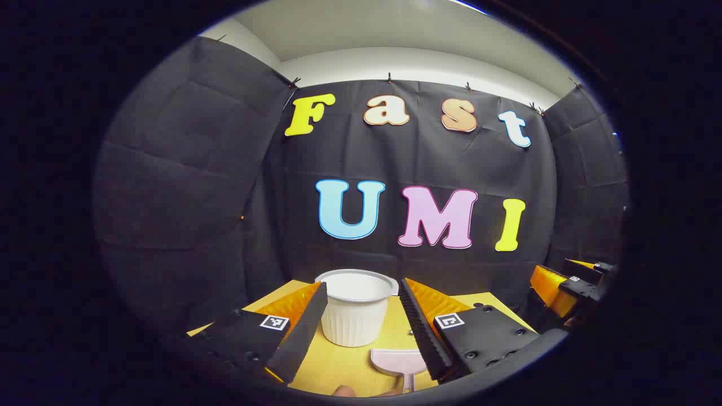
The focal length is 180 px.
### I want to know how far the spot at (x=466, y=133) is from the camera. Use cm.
about 69.4 centimeters

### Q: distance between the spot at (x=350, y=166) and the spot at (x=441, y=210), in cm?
about 46.0 centimeters

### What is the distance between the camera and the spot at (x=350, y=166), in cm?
about 80.9 centimeters

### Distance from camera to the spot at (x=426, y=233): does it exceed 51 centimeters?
yes

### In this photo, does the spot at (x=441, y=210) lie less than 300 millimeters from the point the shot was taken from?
no

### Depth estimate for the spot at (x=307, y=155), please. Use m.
about 0.856 meters

